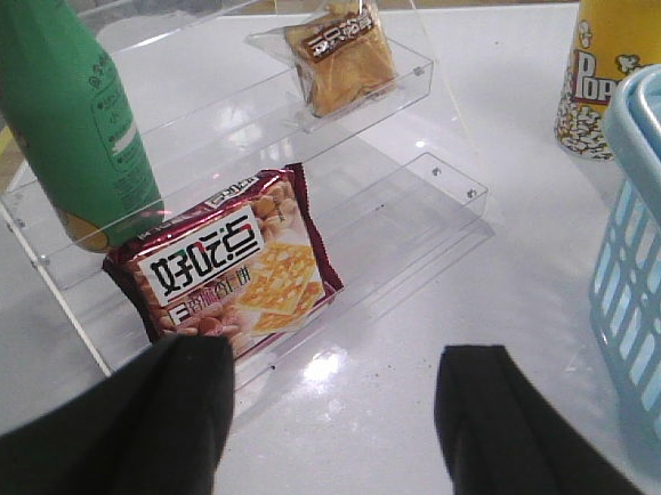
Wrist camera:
checking depth order, the maroon cracker packet or the yellow popcorn cup nearer the camera?
Answer:
the maroon cracker packet
The maroon cracker packet: how wide?
Answer:
0.138 metres
Work out how far the yellow popcorn cup located at [621, 37] is from the maroon cracker packet located at [239, 268].
Answer:
0.381 metres
